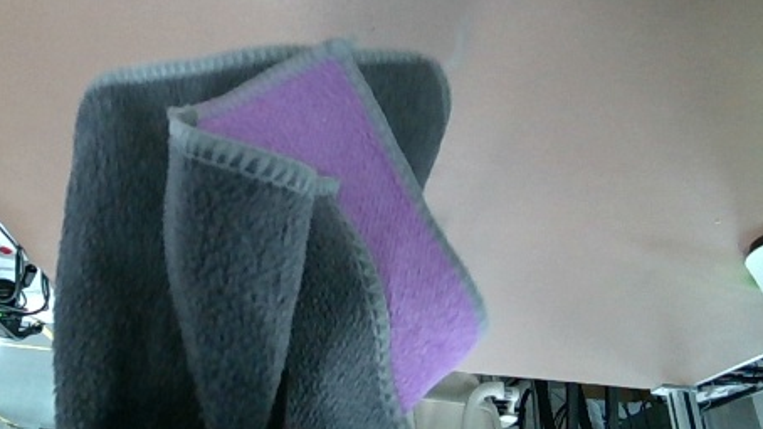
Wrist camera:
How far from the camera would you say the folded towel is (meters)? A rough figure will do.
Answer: ~0.13m
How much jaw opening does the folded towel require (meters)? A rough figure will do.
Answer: ~0.10m
